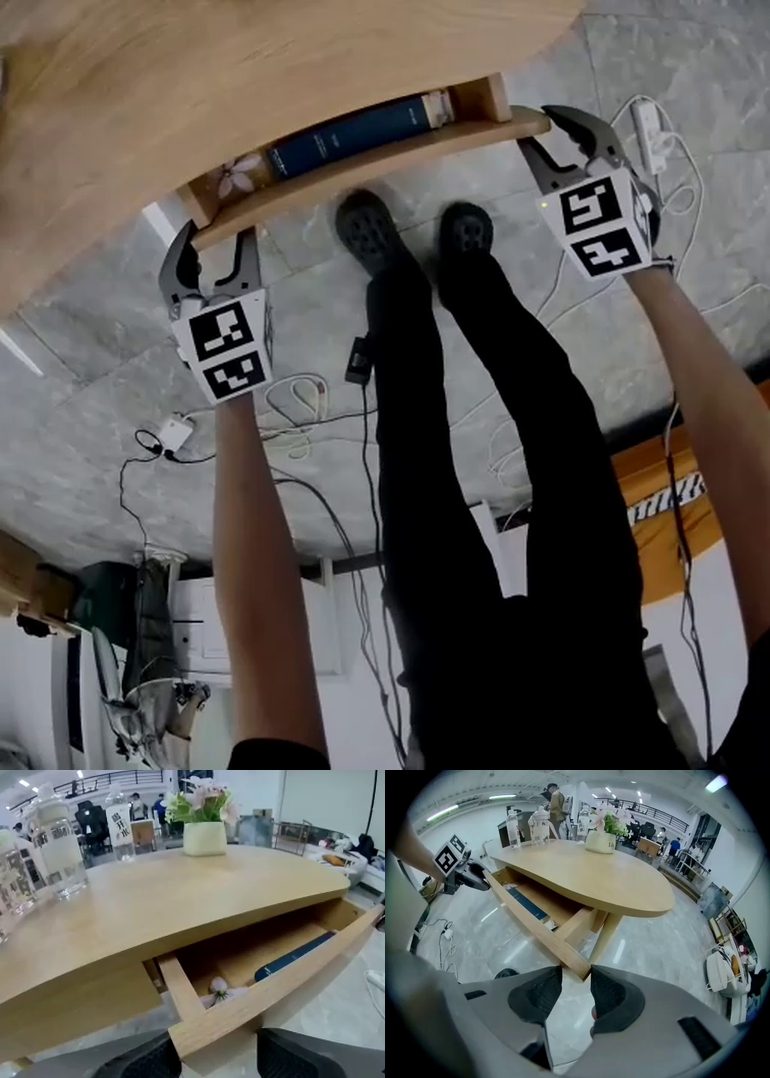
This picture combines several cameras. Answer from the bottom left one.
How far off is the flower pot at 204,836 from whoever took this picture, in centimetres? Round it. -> Estimated at 34cm.
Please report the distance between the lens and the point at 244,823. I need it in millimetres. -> I'd say 2848mm.
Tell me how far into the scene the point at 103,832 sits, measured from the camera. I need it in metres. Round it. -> Somewhere near 3.21m.
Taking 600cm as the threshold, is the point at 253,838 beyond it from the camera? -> No.
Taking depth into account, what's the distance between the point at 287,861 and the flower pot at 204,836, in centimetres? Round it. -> It comes to 20cm.
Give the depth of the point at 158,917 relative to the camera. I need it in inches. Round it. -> The point at 158,917 sits about 5in away.
